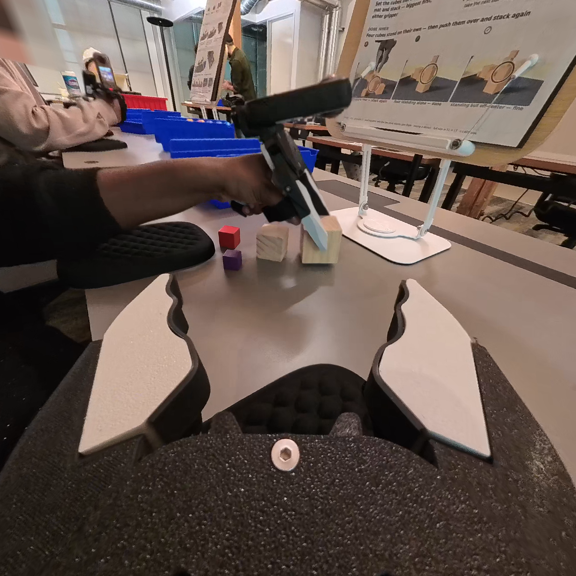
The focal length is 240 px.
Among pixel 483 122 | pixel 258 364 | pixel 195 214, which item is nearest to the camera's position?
pixel 258 364

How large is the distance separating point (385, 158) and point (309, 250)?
1.89 m

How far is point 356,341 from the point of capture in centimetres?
24.1

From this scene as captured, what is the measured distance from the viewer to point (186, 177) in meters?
0.27

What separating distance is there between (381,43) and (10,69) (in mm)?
1076

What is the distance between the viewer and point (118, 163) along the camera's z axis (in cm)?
71.3

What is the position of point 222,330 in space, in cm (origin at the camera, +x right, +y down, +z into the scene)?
(-6.6, 4.2, 24.1)

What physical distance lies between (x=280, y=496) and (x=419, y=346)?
6.0 centimetres

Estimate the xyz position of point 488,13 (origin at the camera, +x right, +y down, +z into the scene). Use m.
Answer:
(0.227, -0.311, 0.274)

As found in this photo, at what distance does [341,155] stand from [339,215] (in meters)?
2.06

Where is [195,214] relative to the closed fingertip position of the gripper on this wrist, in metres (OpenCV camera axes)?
(-0.182, -0.134, 0.330)

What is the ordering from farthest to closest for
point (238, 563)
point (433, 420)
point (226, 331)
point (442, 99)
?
point (442, 99) > point (226, 331) > point (433, 420) > point (238, 563)

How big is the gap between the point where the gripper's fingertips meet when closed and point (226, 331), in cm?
12.5

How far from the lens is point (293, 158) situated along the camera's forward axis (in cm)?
28.1

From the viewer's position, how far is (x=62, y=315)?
108.0 cm

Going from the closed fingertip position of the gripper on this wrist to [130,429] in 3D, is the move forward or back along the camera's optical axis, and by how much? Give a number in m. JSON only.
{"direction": "back", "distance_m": 0.087}

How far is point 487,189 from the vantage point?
86.67 inches

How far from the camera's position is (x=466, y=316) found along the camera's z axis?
286 millimetres

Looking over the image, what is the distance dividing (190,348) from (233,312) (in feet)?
0.61

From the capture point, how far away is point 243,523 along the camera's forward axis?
0.134 feet

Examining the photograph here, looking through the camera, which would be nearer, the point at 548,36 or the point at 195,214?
the point at 548,36

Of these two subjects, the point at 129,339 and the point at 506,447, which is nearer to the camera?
the point at 506,447

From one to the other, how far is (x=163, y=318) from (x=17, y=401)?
0.19m

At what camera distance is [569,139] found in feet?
9.84

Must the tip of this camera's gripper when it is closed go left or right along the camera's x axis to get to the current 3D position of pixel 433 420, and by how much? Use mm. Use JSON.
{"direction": "right", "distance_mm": 36}

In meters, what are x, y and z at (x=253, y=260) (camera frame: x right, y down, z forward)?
(-0.050, -0.040, 0.352)

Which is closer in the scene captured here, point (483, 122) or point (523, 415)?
point (523, 415)
